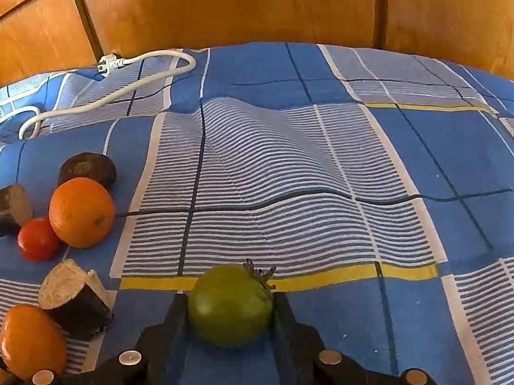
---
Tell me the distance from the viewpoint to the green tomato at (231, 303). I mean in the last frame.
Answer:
It's about 10 centimetres away.
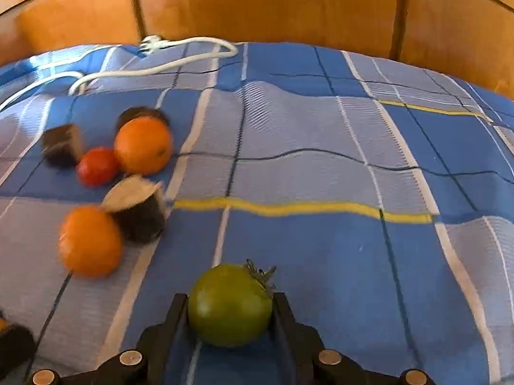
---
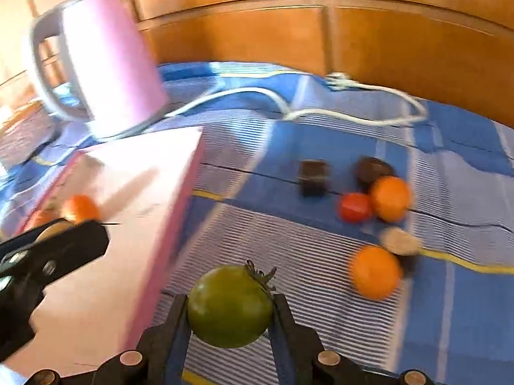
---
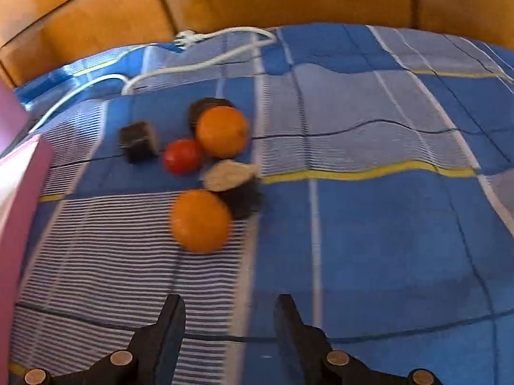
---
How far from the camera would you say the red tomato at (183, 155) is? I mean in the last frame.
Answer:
Roughly 20 centimetres.
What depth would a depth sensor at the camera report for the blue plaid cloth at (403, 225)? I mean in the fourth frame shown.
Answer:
Around 15 centimetres.
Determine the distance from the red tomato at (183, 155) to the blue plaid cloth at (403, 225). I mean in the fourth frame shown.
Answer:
Around 15 centimetres, point to point.
